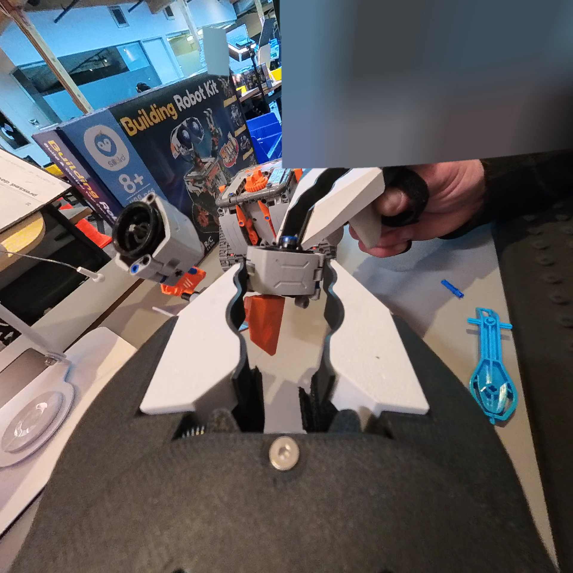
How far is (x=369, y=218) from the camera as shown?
0.556 ft

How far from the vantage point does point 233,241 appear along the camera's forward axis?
0.29 meters

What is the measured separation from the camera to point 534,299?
0.19m

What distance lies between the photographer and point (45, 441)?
0.25 metres

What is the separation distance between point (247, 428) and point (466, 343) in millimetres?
192

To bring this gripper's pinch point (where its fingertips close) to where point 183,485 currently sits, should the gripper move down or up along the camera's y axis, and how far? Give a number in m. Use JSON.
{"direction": "down", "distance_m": 0.053}

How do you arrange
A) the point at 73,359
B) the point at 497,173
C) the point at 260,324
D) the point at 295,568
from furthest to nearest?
the point at 73,359 → the point at 497,173 → the point at 260,324 → the point at 295,568

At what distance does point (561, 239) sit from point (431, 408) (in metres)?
0.28

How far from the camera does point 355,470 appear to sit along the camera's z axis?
47 millimetres

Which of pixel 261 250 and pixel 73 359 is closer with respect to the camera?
pixel 261 250

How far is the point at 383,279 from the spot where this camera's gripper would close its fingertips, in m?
0.17

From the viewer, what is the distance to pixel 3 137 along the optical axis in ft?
15.72

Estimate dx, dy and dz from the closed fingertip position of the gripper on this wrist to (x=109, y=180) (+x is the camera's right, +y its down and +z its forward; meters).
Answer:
(-0.207, -0.109, 0.130)

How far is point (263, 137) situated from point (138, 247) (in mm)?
699

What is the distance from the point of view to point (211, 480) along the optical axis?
0.04m

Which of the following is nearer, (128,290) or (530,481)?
(530,481)

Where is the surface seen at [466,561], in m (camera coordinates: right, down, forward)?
(0.028, 0.042, 0.037)

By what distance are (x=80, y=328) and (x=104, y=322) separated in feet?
0.15

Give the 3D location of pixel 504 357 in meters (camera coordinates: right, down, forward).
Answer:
(0.168, 0.055, 0.185)

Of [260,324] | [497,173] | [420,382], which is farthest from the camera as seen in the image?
[497,173]

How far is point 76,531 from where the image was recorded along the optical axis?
0.130 feet

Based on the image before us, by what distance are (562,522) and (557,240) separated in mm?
217

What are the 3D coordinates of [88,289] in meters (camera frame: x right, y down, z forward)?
(-0.389, 0.006, 0.471)

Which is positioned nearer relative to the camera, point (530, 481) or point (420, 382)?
point (420, 382)

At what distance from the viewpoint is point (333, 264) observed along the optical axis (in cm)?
12.4

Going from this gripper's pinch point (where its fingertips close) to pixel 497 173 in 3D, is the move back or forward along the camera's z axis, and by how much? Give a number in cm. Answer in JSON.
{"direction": "forward", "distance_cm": 6.2}

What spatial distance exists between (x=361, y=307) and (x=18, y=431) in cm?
39.2
